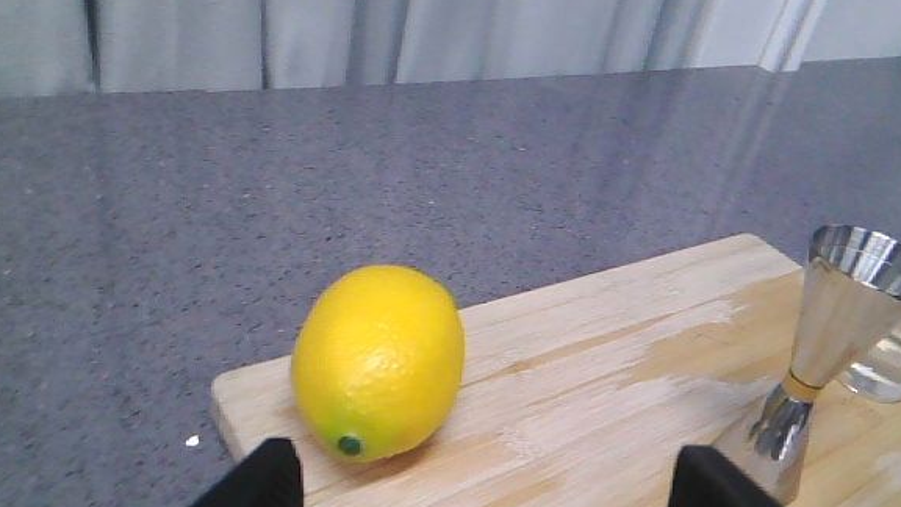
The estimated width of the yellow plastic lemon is 65 millimeters.
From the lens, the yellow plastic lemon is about 275 millimeters away.
